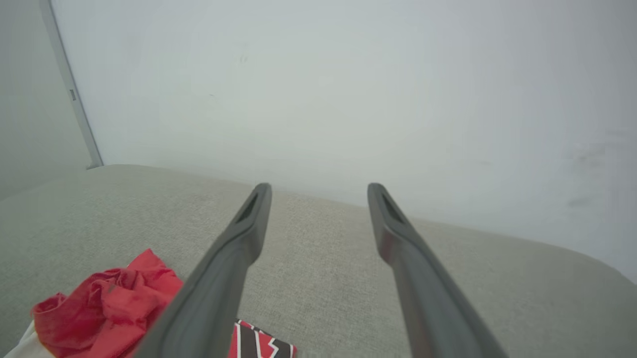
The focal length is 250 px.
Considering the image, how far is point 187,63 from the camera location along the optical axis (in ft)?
2.132

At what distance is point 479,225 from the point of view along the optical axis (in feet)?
1.782

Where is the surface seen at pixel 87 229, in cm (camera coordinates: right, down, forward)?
(-34.7, 8.4, 35.6)

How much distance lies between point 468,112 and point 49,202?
2.672 feet

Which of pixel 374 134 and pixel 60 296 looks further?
pixel 374 134

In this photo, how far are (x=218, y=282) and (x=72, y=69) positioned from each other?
3.910 ft

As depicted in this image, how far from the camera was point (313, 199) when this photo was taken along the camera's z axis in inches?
19.28

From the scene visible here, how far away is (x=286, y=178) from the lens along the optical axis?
0.673 m

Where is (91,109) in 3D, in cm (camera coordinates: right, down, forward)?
(-82.4, -23.9, 86.1)

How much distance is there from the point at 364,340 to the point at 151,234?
32.0 cm

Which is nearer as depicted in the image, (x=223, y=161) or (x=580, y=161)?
(x=580, y=161)

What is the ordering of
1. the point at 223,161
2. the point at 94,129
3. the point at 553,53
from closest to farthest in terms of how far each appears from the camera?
the point at 553,53 < the point at 223,161 < the point at 94,129

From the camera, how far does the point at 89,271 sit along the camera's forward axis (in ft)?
0.931

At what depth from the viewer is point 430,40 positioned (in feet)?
1.484

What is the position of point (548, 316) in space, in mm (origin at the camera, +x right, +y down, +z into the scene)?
(256, 158, 252)

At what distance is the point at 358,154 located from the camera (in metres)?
0.581

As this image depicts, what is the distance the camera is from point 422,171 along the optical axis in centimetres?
54.5

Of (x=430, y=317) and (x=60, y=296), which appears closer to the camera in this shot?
(x=430, y=317)

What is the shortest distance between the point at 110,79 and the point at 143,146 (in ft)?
0.759

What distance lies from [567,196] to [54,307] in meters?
0.779

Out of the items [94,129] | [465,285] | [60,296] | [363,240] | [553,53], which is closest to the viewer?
[60,296]

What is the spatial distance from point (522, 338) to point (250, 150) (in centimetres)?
63.9

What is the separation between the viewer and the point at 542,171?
1.526ft
